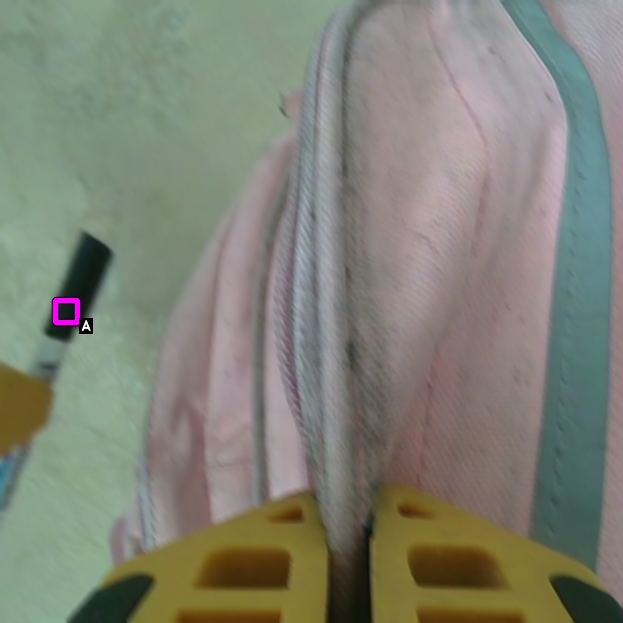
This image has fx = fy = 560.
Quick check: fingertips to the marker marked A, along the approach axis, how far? around 11.3 centimetres
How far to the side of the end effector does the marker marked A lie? 10.6 centimetres to the left
